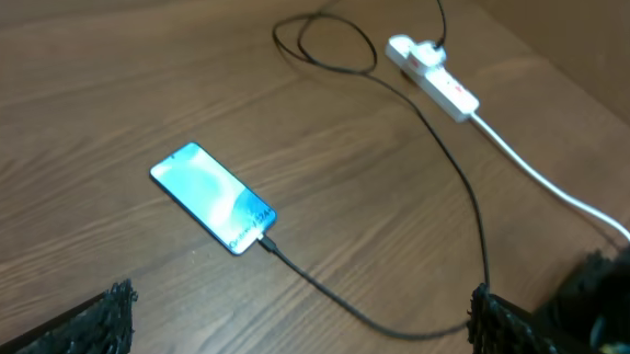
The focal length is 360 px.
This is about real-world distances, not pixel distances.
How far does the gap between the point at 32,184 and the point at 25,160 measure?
0.037 m

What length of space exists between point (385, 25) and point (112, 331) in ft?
2.602

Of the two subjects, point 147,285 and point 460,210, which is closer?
point 147,285

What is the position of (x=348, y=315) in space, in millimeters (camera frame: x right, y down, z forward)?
(39, 160, 410)

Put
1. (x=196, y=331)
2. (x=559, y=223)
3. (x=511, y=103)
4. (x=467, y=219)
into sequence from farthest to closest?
(x=511, y=103) > (x=559, y=223) > (x=467, y=219) > (x=196, y=331)

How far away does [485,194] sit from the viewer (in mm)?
569

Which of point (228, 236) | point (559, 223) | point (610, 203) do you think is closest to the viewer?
point (228, 236)

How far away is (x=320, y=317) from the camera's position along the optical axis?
0.400m

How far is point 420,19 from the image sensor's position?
0.816 meters

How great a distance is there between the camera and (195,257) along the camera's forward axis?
1.317 feet

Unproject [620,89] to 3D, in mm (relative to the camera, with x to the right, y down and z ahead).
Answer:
(662, -190, 788)

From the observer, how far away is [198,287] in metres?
0.384

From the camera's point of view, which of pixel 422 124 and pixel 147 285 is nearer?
pixel 147 285

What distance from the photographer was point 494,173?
0.600 metres

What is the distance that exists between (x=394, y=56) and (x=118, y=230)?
56.0 cm

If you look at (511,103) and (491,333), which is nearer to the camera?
(491,333)

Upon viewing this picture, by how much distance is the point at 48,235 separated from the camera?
0.374 metres

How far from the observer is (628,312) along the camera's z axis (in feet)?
1.109

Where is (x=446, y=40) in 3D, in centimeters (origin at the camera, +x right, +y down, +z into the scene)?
(28.9, -30.2, 79.4)

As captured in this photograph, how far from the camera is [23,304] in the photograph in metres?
0.334

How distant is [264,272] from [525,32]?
34.40 inches

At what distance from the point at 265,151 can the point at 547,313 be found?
0.412m

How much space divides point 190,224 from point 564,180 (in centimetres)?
63.0
